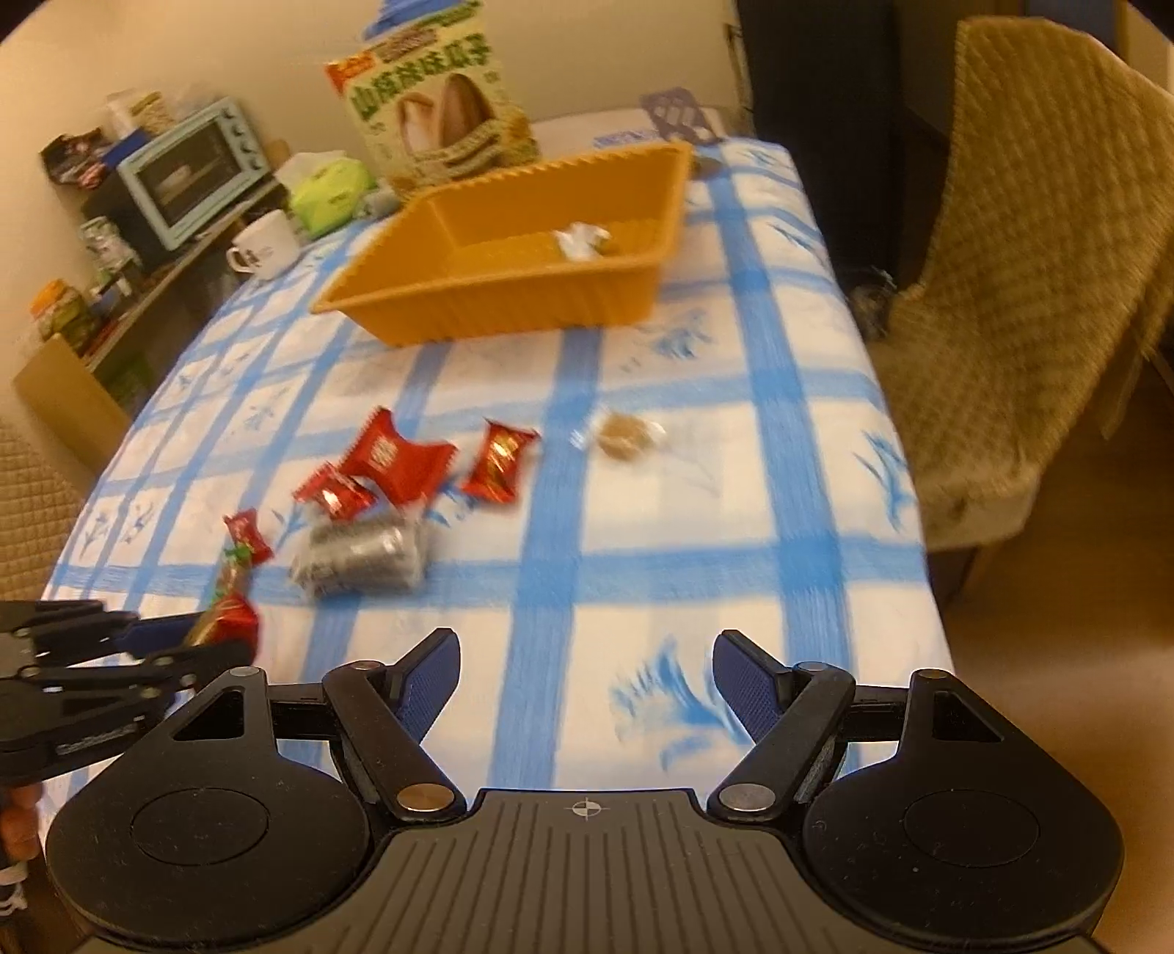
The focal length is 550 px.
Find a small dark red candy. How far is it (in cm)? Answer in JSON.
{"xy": [491, 481], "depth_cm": 28.2}
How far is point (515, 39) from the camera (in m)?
0.898
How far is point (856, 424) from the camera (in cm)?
25.7
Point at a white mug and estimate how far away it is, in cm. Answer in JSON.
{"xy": [266, 246], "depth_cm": 61.2}
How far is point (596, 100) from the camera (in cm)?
102.4
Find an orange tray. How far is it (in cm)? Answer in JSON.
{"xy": [470, 260], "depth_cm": 47.3}
